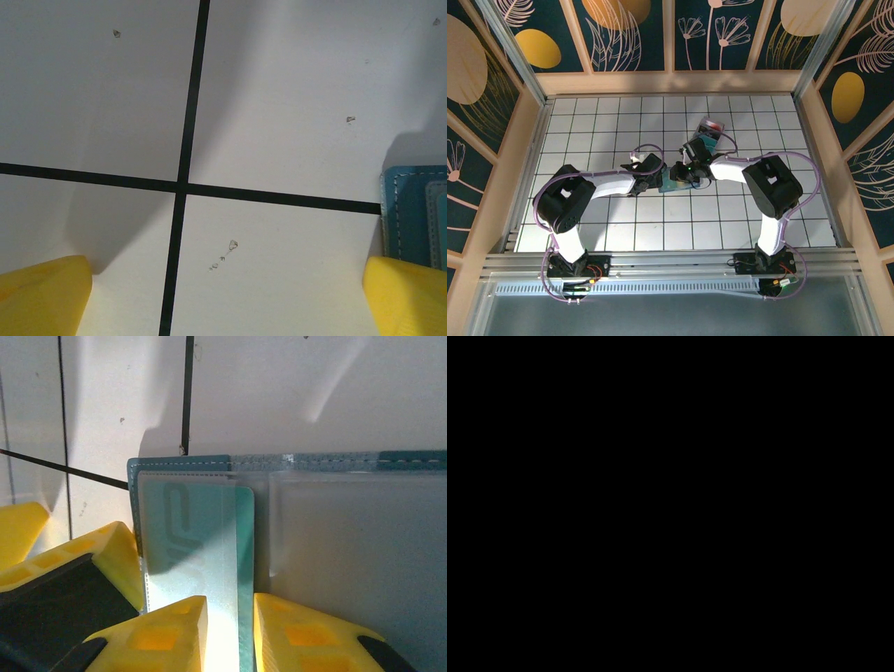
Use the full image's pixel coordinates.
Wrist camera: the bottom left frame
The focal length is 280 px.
Seen from the gripper's frame, the fingertips reach the teal credit card near [189, 539] by moving 2 centimeters left, 1 centimeter up and 2 centimeters forward.
